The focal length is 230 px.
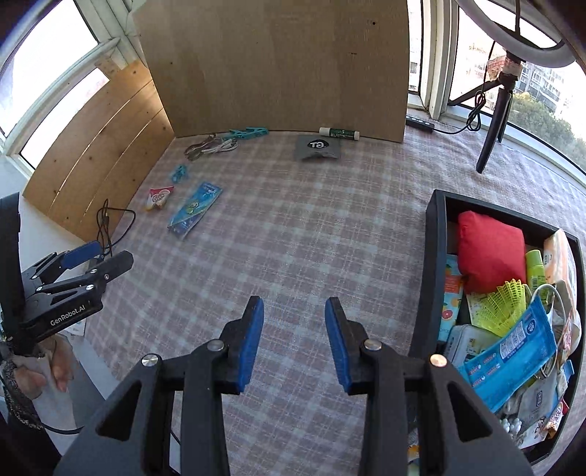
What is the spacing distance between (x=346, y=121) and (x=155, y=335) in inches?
17.76

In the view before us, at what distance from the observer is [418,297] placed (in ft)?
0.727

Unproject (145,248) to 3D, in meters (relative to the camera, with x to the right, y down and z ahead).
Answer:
(-0.265, 0.009, 0.345)

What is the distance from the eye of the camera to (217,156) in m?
0.403

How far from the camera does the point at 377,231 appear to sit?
26.7cm

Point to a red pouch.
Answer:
(490, 249)

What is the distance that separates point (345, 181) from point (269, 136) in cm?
18.9

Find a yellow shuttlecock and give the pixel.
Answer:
(501, 304)

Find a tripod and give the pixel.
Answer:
(494, 121)

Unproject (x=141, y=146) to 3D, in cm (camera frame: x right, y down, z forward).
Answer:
(-37.9, -24.4, 43.5)

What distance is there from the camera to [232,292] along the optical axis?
10.82 inches

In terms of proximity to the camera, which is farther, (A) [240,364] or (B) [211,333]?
(B) [211,333]

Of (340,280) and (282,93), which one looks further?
(282,93)

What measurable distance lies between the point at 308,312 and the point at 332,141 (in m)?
0.275

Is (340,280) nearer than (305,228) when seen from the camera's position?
Yes

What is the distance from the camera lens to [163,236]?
345 mm

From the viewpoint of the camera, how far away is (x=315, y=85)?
29.6cm

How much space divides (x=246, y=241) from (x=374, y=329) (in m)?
0.196

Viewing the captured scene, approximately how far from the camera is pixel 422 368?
6.4 cm

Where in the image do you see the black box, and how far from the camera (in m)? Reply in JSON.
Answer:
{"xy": [436, 234], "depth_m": 0.210}

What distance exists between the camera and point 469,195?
10.10 inches
